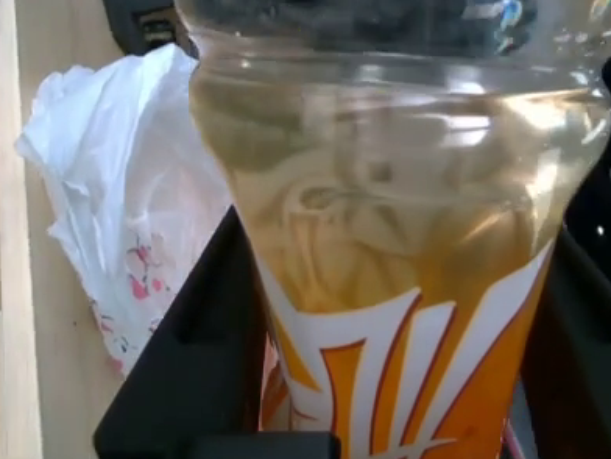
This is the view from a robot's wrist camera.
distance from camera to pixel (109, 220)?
13.2 in
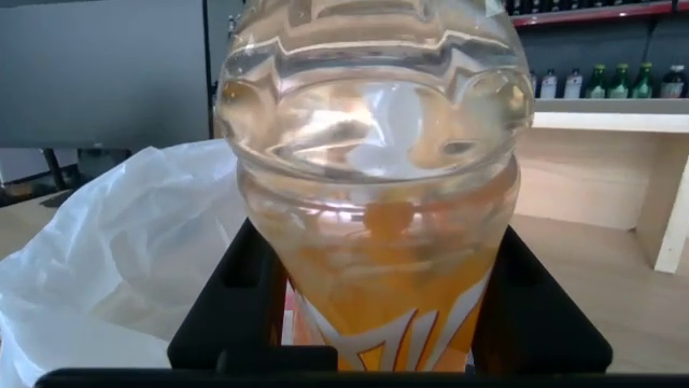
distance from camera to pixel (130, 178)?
12.5 in
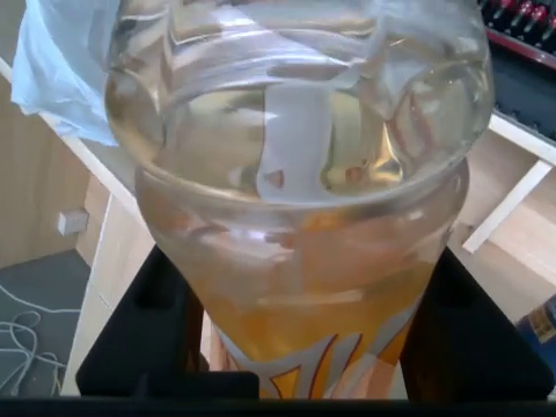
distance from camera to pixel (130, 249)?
14.2 in
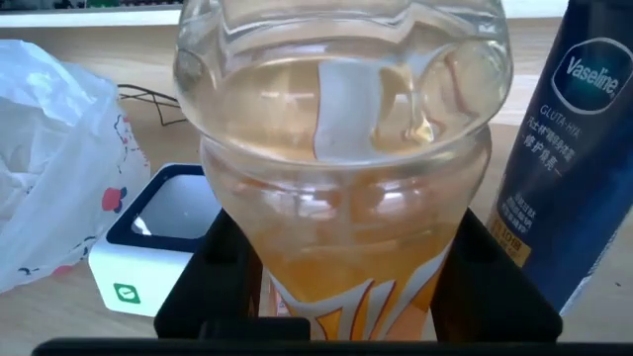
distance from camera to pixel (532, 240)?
6.7 in
